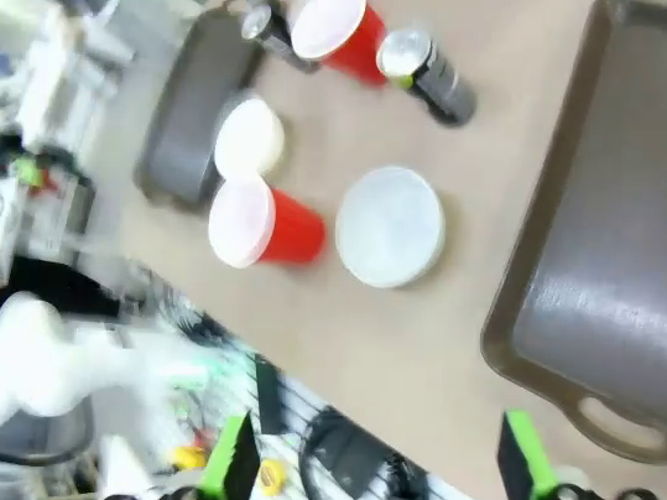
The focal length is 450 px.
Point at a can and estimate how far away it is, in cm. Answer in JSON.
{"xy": [410, 60], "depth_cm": 33.9}
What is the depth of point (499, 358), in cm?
37.8
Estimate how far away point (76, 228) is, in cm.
321.7
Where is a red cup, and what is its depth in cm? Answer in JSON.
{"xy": [259, 223], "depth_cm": 44.2}
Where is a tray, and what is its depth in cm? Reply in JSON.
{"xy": [218, 62], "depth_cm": 68.3}
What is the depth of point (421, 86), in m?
0.357
